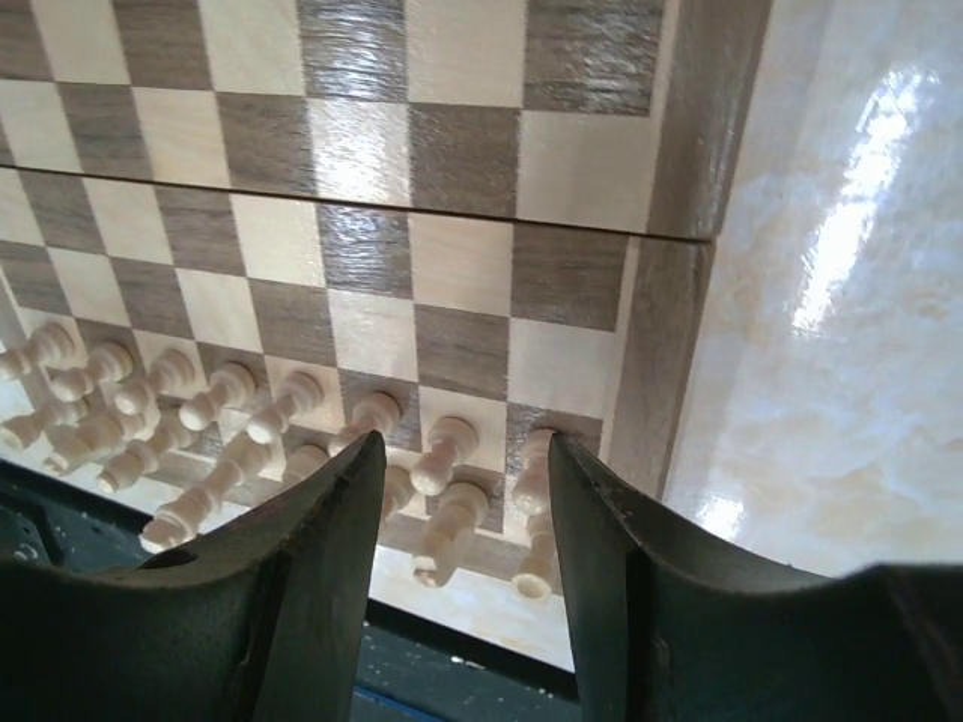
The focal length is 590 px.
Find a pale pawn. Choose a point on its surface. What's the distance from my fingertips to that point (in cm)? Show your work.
Where the fingertips would meet: at (466, 446), depth ≈ 14.9 cm
Pale pawn: at (453, 439), depth ≈ 19.7 cm
Ahead = object depth − fingertip depth = 19.7 − 14.9 = 4.8 cm
Right of the fingertips ≈ -0.6 cm
Down from the fingertips ≈ 0.5 cm
Distance = √(ahead² + right² + down²) = √(4.8² + (-0.6)² + 0.5²) = 4.9 cm
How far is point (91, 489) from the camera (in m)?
0.349
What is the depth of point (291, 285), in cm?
19.3
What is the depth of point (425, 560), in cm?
18.5
